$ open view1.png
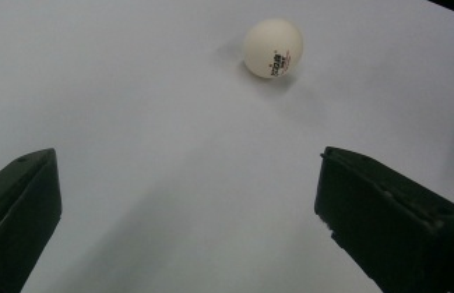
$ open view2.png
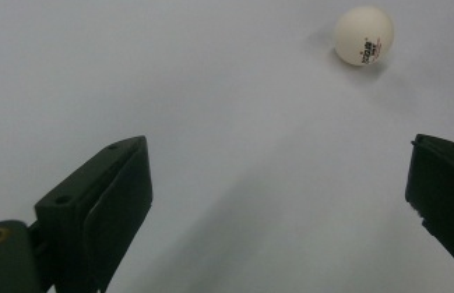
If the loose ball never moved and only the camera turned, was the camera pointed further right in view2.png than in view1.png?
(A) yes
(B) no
(B)
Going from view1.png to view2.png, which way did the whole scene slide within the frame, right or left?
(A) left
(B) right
(B)
